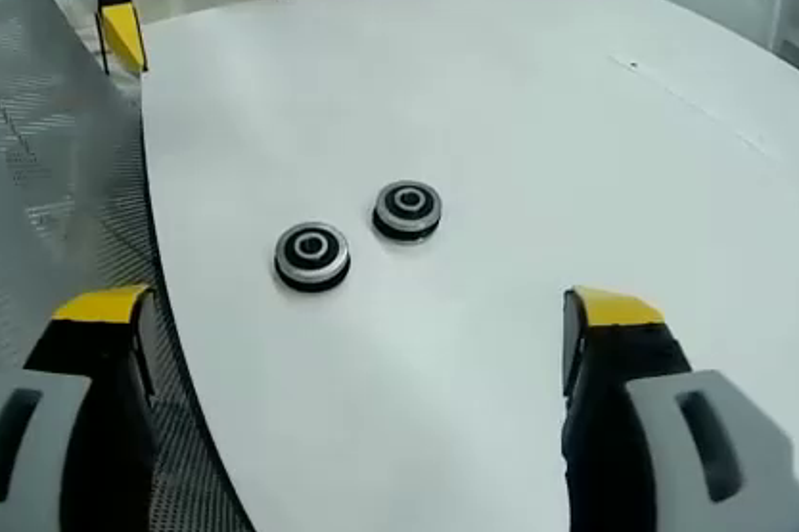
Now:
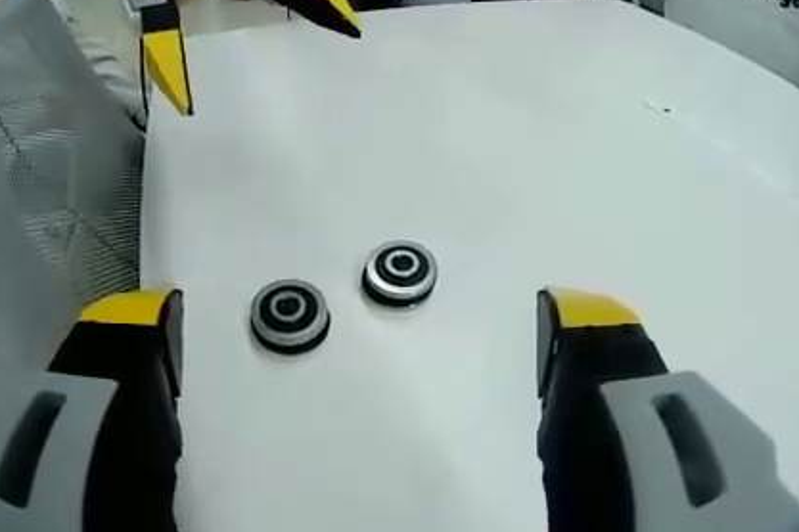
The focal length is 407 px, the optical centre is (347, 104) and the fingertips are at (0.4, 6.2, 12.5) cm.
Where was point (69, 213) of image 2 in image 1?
[72, 198]
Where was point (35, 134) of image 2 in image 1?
[38, 118]
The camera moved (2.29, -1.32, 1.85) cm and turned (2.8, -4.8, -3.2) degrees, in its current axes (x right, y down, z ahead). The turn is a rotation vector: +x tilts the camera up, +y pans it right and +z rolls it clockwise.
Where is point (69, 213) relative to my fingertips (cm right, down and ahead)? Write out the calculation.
In image 1: (72, 198)
Lens distortion: too large to triangulate
Depth by eye ≈ 23.3 cm
Right of the camera ≈ -19.9 cm
Down from the camera ≈ 7.8 cm
Offset = (right, down, depth) - fingertips = (-19.9, 7.8, 23.3) - (0.4, 6.2, 12.5) = (-20.3, 1.6, 10.8) cm
Is that point where the fingertips would close? no
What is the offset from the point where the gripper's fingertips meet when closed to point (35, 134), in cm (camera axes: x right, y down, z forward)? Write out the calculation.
In image 1: (38, 118)
Lens distortion: too large to triangulate
Depth by eye ≈ 23.2 cm
Right of the camera ≈ -22.9 cm
Down from the camera ≈ 2.3 cm
Offset = (right, down, depth) - fingertips = (-22.9, 2.3, 23.2) - (0.4, 6.2, 12.5) = (-23.3, -3.9, 10.7) cm
Is that point where the fingertips would close? no
